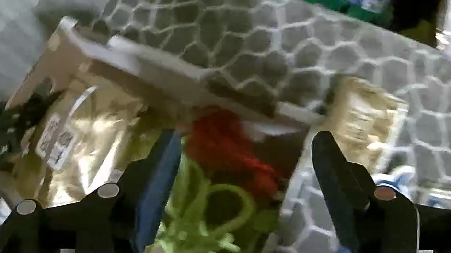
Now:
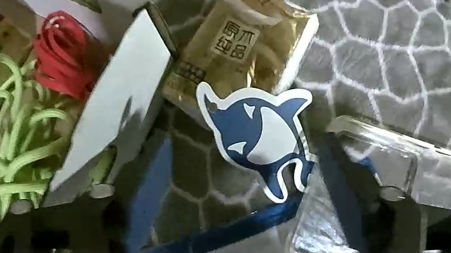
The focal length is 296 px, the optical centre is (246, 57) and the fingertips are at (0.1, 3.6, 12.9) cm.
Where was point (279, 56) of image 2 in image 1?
[382, 134]
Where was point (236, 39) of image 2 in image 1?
[356, 125]
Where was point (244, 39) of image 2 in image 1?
[361, 125]
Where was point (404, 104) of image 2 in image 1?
out of view
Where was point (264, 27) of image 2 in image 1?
[374, 116]
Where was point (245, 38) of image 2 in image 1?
[362, 124]
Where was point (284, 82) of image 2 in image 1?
[387, 152]
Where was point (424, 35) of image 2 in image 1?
out of view
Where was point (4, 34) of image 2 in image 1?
[150, 120]
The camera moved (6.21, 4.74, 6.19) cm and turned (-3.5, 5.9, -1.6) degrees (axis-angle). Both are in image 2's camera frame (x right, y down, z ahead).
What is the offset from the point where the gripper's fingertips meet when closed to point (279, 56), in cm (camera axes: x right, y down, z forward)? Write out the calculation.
In image 1: (382, 134)
Lens distortion: too large to triangulate
Estimated depth ≈ 14.2 cm
Right of the camera = (x - centre x) · depth / focal length = (279 - 246) · 14.2 / 296 = 1.6 cm
Down from the camera = (y - centre y) · depth / focal length = (56 - 57) · 14.2 / 296 = 0.0 cm
Offset = (right, down, depth) - fingertips = (1.6, 0.0, 14.2) - (0.1, 3.6, 12.9) = (1.5, -3.6, 1.3) cm
Between the fingers? no
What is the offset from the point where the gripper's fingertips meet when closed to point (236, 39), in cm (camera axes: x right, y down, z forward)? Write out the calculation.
In image 1: (356, 125)
Lens distortion: too large to triangulate
Estimated depth ≈ 14.5 cm
Right of the camera = (x - centre x) · depth / focal length = (236 - 246) · 14.5 / 296 = -0.5 cm
Down from the camera = (y - centre y) · depth / focal length = (39 - 57) · 14.5 / 296 = -0.9 cm
Offset = (right, down, depth) - fingertips = (-0.5, -0.9, 14.5) - (0.1, 3.6, 12.9) = (-0.6, -4.5, 1.6) cm
Between the fingers? no
